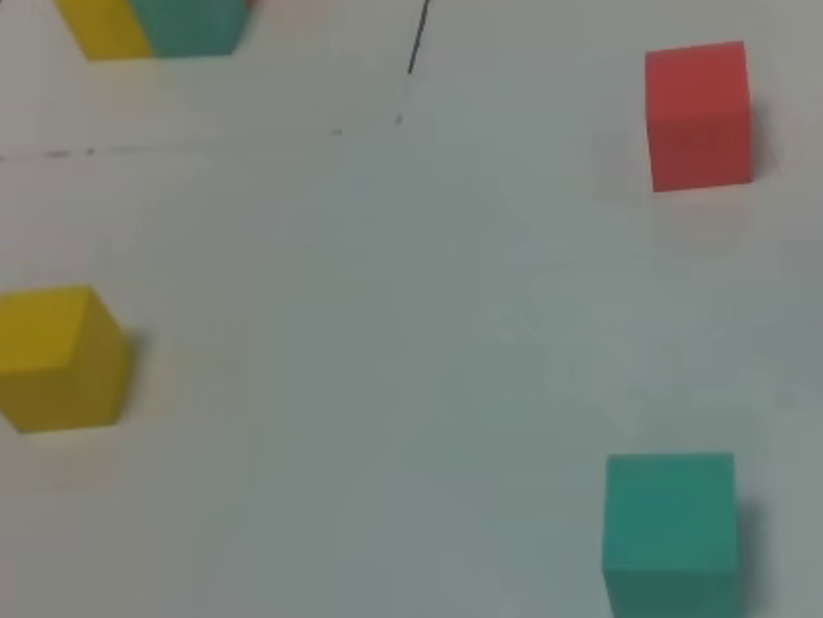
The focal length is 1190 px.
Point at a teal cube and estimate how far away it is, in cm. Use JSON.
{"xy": [671, 539], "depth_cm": 36.3}
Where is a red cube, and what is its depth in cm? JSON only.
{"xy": [697, 113], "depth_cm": 46.5}
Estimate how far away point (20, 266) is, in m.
0.55
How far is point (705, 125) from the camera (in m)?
0.47
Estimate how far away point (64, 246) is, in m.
0.55
